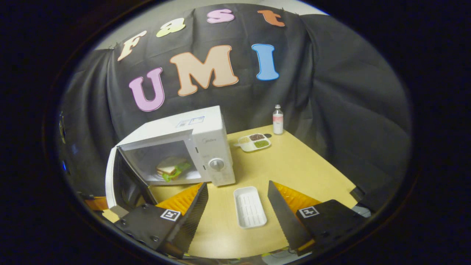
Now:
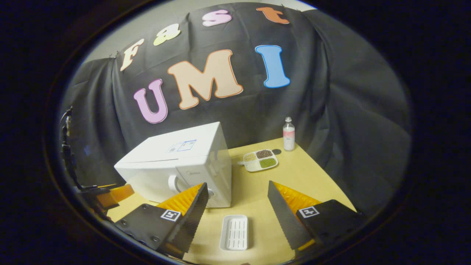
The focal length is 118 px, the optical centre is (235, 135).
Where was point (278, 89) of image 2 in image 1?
[268, 81]
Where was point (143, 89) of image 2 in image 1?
[141, 78]
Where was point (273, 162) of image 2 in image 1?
[266, 143]
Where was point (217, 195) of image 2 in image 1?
[226, 168]
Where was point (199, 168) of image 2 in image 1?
[216, 134]
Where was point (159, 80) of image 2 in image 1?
[160, 68]
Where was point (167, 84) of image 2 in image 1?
[167, 73]
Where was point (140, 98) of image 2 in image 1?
[136, 87]
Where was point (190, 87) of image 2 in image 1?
[190, 76]
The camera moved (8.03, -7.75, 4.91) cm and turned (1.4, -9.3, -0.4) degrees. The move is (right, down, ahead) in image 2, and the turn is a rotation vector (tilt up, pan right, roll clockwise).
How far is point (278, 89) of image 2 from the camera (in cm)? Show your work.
In image 1: (268, 81)
Lens distortion: too large to triangulate
Depth by eye ≈ 56.8 cm
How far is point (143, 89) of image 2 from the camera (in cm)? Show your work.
In image 1: (141, 78)
Lens distortion: too large to triangulate
Depth by eye ≈ 53.1 cm
